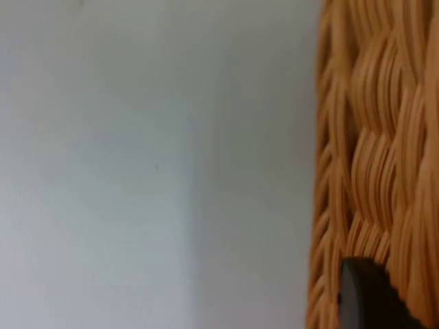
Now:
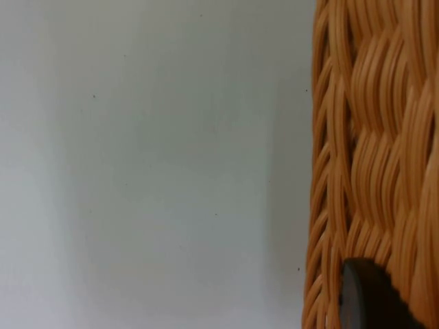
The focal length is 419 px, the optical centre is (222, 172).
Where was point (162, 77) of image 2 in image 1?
[241, 136]
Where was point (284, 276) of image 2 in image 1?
out of view
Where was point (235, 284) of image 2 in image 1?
out of view
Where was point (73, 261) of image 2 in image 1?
out of view
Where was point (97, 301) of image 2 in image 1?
out of view
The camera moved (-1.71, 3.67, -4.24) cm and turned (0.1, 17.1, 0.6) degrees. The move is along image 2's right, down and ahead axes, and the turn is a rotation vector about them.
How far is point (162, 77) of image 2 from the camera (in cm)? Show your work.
Same point in image 1: (241, 136)
Lens distortion: small
With the camera's turn undone = (241, 136) rotated by (-0.1, -17.1, -0.6) degrees = (113, 136)
Parallax in y = 136 - 77 = 59 px
Pixels from centre = 136 - 172 = -36 px
Depth = (focal length * move down - pixels from centre * move ahead) / parallax = (419 * 3.67 - (-36) * (-4.24)) / 59 = (1537.73 - 152.64) / 59 = 1385.09 / 59 = 23.5 cm
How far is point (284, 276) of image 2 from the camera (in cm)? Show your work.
Same point in image 1: out of view, so can't triangulate
Estimated depth ≈ 30.7 cm
